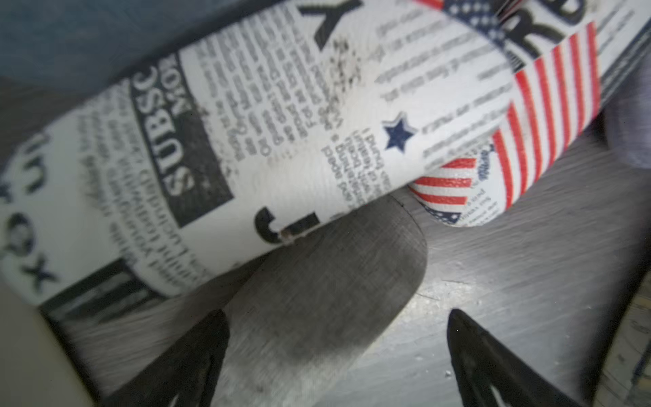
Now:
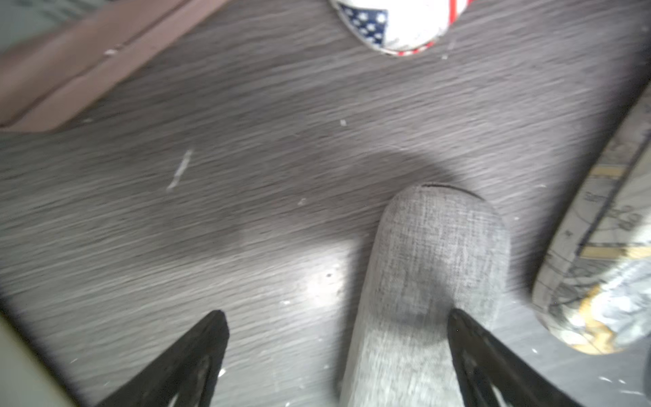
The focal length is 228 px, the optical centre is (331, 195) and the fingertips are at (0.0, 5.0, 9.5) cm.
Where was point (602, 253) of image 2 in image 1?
out of view
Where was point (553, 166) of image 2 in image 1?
[596, 291]
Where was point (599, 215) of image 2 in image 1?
[648, 348]
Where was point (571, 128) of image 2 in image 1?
[609, 258]
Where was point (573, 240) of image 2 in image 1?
[627, 367]
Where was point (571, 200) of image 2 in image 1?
[618, 322]
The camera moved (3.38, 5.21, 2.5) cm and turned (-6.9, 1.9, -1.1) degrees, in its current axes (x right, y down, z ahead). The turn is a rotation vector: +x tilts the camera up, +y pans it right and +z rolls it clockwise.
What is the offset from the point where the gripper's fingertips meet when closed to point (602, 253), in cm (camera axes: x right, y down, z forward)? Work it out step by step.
Same point in image 1: out of view, so can't triangulate
Estimated depth ≈ 9.7 cm
Right of the camera ≈ 11.5 cm
Down from the camera ≈ 2.3 cm
Offset = (right, down, depth) - fingertips = (11.5, 2.3, 9.7) - (0.0, 5.0, 9.5) = (11.5, -2.7, 0.2) cm
If I closed now, would that point be between the fingertips? no
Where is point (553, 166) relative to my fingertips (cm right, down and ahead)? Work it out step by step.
Same point in image 1: (596, 291)
Lens distortion: small, but non-square pixels can throw off triangulation
Estimated depth ≈ 11.6 cm
Right of the camera = (x - centre x) · depth / focal length = (553 - 331) · 11.6 / 228 = 11.3 cm
Down from the camera = (y - centre y) · depth / focal length = (166 - 195) · 11.6 / 228 = -1.5 cm
Offset = (right, down, depth) - fingertips = (11.3, -1.5, 11.6) - (0.0, 5.0, 9.5) = (11.3, -6.5, 2.1) cm
If I closed now, would that point be between the fingertips? no
